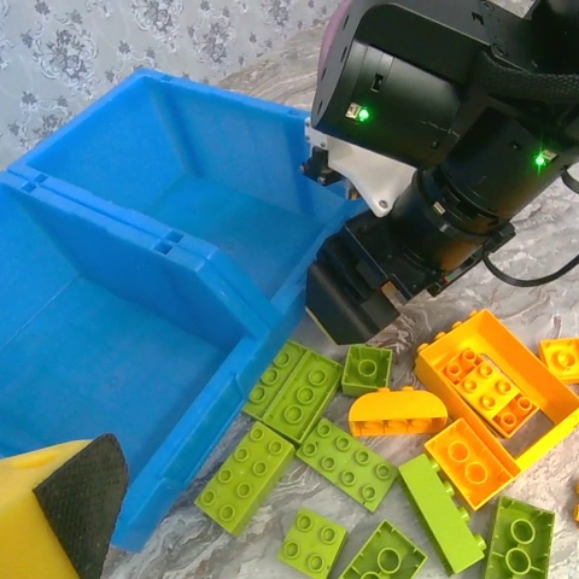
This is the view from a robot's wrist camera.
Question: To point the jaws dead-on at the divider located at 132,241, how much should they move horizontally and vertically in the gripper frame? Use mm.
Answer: 139 mm to the left, 31 mm down

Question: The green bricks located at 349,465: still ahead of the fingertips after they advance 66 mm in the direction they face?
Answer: yep

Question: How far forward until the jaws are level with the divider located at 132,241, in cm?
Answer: 21.7 cm

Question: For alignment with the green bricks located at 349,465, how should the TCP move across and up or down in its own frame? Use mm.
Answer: 1 mm to the right, 166 mm down

